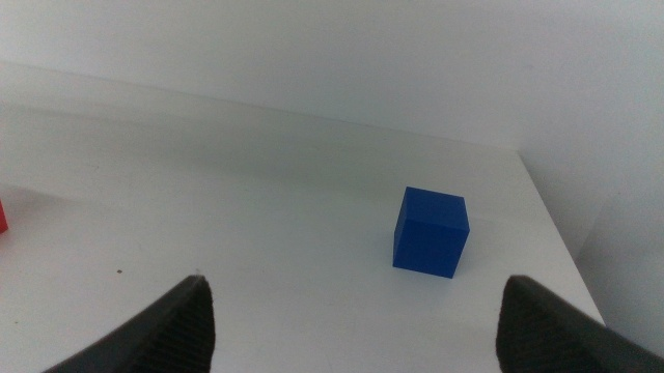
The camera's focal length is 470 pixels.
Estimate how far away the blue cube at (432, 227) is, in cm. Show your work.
True size ≈ 6.6 cm
Opposite edges: (424, 271), (439, 193)
Size in the image = √((439 − 424)² + (271 − 193)²) = 79 px
Depth = focal length × true size / size in the image = 470 × 6.6 / 79 = 39.3 cm
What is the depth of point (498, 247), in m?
0.432
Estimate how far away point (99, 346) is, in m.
0.083
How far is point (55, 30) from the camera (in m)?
0.612
